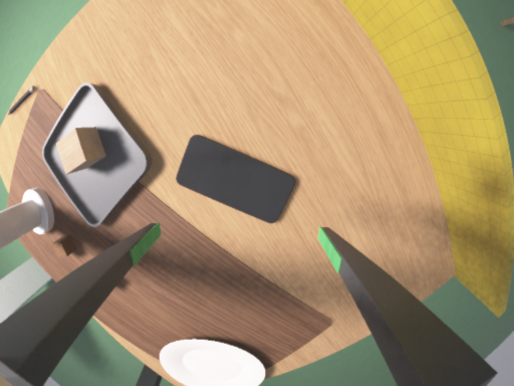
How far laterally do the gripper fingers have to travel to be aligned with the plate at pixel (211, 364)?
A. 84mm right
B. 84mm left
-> B.
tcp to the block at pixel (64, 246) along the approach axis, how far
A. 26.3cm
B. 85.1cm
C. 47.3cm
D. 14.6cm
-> D.
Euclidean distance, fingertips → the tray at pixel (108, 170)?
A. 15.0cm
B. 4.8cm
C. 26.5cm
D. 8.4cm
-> C.
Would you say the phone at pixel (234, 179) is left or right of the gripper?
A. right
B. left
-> B.
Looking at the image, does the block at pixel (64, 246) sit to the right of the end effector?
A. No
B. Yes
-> A.
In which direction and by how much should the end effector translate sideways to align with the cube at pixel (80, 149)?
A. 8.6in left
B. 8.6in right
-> A.
